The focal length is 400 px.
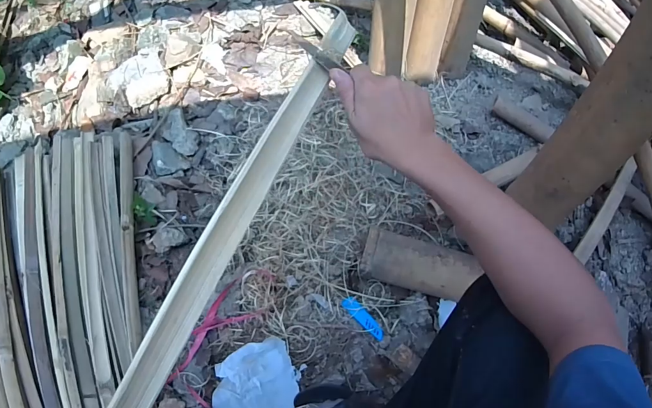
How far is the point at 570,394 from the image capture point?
21.5cm

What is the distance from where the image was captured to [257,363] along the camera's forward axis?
620 mm

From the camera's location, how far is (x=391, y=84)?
384mm

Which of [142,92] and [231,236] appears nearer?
[231,236]

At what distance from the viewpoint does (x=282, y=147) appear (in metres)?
0.372

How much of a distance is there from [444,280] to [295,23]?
0.794 meters

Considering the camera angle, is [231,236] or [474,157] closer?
[231,236]

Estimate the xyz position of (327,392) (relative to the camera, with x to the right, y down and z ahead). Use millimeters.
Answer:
(9, 317, 612)

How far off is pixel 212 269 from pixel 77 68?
36.92 inches

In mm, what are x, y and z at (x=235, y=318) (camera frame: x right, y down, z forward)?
(-157, 204, 664)

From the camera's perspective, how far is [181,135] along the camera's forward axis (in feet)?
2.672

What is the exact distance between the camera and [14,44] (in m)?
0.934

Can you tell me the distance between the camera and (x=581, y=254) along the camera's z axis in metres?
0.650

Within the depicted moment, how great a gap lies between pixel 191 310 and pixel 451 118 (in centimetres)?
73.6

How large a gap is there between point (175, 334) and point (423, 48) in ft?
2.535

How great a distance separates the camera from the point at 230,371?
592mm

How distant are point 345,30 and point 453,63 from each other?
0.559 metres

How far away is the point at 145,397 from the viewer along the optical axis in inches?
10.32

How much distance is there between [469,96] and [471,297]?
0.643m

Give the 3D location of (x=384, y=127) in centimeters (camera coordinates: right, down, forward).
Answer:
(5.8, -7.6, 38.5)
